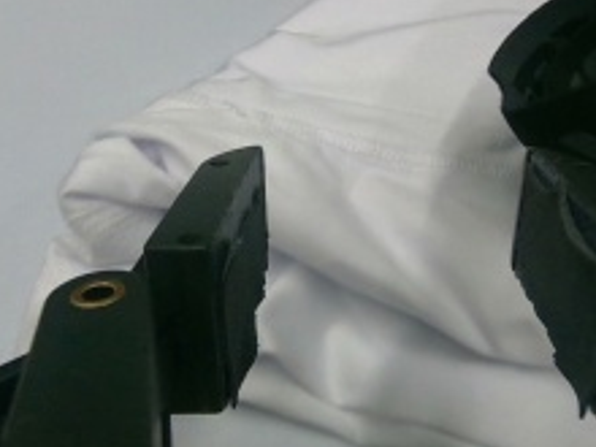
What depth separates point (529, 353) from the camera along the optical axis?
0.134m

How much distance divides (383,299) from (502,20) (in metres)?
0.126

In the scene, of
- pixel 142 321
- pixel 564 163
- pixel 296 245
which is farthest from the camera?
pixel 296 245

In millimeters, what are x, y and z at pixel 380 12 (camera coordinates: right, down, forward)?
(32, -81, 221)

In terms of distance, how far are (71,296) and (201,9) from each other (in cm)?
18.5

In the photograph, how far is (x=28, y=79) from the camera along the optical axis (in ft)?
0.740

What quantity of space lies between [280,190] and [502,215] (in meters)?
0.059

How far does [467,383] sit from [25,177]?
0.491 ft

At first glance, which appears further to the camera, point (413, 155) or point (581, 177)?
point (413, 155)

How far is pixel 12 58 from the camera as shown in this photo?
0.235 metres

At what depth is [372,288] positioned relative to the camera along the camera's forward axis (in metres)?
0.145

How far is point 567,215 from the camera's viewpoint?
0.277ft

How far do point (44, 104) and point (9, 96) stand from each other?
1.6 centimetres

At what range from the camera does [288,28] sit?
0.219m

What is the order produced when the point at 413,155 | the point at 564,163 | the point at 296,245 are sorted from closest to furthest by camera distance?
the point at 564,163 < the point at 296,245 < the point at 413,155

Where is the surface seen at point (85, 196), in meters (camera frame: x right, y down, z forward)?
(-0.047, -0.006, 0.137)

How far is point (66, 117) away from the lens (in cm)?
21.0

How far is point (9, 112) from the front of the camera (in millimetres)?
217

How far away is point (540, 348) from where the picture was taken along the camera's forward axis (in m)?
0.135

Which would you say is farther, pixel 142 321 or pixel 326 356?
pixel 326 356

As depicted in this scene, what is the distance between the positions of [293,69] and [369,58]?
0.088 ft

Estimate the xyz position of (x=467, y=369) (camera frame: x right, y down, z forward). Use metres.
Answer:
(0.041, 0.035, 0.137)

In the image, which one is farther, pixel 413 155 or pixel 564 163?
pixel 413 155
